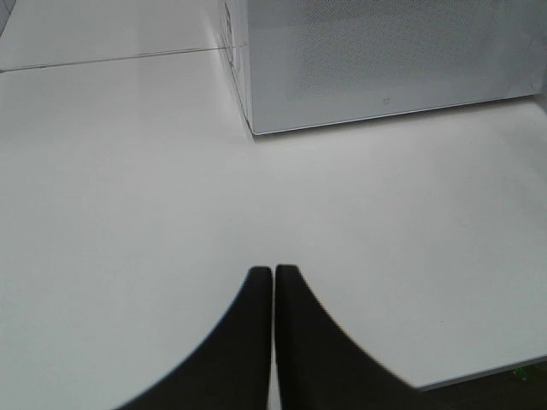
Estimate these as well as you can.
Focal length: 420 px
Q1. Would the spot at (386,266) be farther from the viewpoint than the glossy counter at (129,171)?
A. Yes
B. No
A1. B.

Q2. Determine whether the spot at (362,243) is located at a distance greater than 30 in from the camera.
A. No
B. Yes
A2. A.

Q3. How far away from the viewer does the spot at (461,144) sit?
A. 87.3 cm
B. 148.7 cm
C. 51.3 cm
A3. C.

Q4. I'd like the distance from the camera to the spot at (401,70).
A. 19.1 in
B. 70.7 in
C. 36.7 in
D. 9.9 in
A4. A.

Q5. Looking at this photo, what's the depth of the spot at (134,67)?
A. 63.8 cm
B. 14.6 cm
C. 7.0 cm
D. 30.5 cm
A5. A.

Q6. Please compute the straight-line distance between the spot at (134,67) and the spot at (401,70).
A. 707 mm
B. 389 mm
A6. B.

